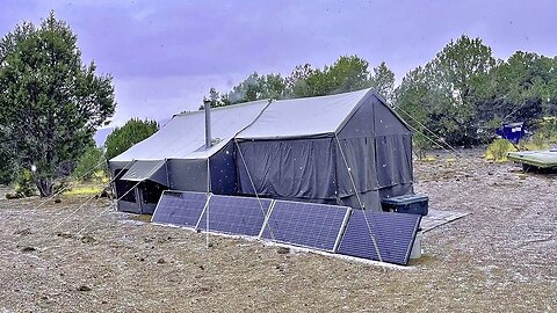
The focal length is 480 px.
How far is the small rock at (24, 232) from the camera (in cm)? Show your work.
Edges: (14, 234), (30, 231)
Actual size ≈ 30.5 cm
Apparent size = sqrt((30 - 14)^2 + (234 - 231)^2) = 16 px
Depth = focal length * actual size / apparent size = 480 * 30.5 / 16 = 915.0 cm
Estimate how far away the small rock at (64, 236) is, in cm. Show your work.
Edges: (56, 235), (72, 236)
Actual size ≈ 28.0 cm
Apparent size = sqrt((72 - 56)^2 + (236 - 235)^2) = 16 px
Depth = focal length * actual size / apparent size = 480 * 28.0 / 16 = 840.0 cm
